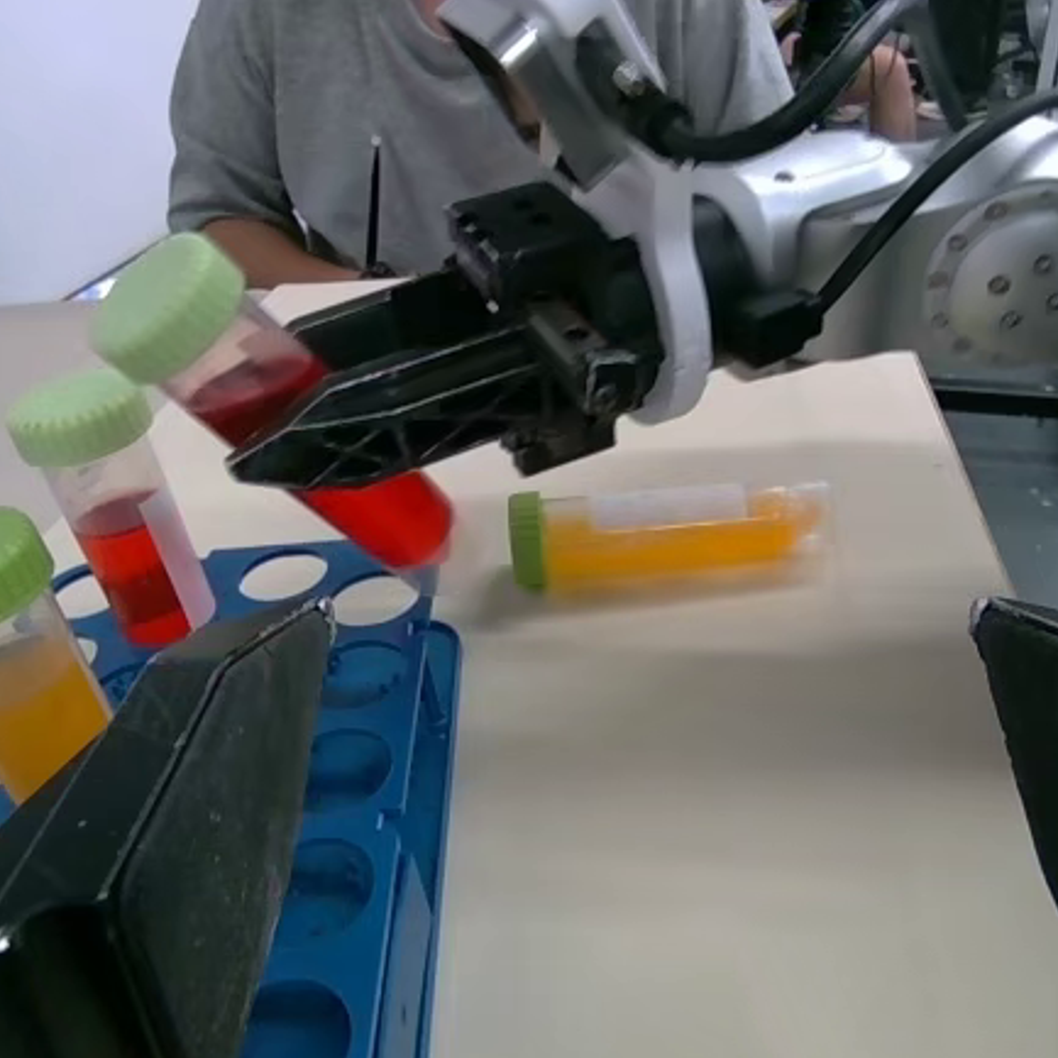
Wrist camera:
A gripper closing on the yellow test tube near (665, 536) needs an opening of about 37 mm.
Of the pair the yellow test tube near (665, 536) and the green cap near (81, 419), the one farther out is the yellow test tube.
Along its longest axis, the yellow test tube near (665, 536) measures 113 mm.
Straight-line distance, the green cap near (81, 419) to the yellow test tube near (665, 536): 193 mm.
